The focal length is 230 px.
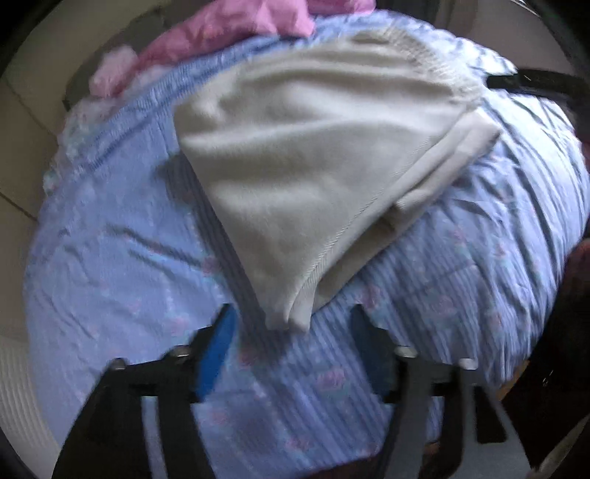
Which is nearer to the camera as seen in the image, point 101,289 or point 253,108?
point 253,108

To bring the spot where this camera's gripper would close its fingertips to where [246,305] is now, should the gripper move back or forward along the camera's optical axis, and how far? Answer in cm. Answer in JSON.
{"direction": "forward", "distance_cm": 3.7}

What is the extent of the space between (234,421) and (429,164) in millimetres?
260

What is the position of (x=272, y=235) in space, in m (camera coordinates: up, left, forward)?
(0.010, 0.013, 0.152)

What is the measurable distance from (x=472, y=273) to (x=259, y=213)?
0.590ft

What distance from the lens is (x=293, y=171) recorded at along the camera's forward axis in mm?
158

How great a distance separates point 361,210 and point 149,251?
205 millimetres

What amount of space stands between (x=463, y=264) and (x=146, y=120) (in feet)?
1.762

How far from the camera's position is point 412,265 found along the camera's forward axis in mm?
152

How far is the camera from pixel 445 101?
6.19 inches

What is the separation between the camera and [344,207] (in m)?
0.143

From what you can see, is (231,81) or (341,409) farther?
(231,81)

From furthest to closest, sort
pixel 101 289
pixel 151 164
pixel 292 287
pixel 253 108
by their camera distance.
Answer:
pixel 151 164, pixel 101 289, pixel 253 108, pixel 292 287

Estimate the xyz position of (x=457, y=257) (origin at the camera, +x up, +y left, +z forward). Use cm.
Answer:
(-0.6, -13.6, 15.0)

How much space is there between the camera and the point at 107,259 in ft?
0.707

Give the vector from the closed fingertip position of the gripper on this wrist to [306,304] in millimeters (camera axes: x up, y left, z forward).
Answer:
(3, -9, 2)

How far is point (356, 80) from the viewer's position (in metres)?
0.166

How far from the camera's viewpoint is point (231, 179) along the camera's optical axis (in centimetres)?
17.7

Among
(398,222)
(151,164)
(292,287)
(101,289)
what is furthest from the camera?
(151,164)

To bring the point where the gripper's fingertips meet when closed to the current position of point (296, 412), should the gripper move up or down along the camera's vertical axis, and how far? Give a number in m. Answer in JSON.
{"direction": "down", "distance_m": 0.086}

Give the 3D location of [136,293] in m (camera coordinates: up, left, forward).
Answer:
(-0.044, 0.160, 0.191)

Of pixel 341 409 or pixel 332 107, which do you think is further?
pixel 332 107

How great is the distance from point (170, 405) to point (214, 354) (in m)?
0.032

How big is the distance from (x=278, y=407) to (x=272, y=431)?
0.024 m

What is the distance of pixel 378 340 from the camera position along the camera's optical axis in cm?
7.6

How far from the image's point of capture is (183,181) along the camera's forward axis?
0.226m

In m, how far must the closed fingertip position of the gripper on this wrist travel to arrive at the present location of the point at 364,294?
0.057
